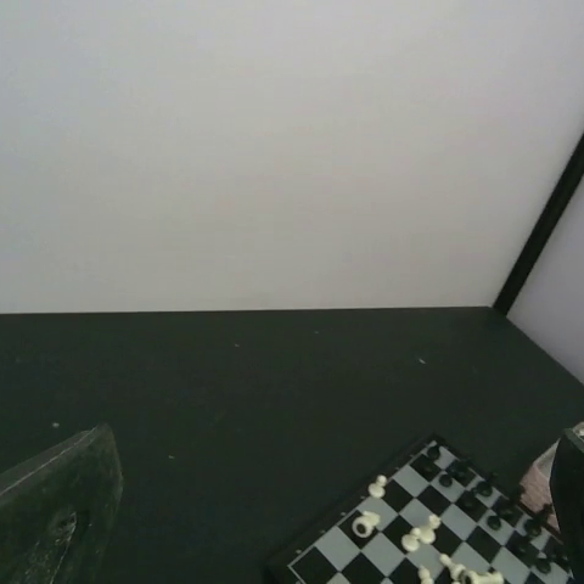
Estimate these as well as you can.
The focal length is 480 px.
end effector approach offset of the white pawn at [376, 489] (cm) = 29
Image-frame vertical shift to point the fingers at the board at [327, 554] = down
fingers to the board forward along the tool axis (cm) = 21
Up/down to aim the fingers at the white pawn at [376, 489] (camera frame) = down
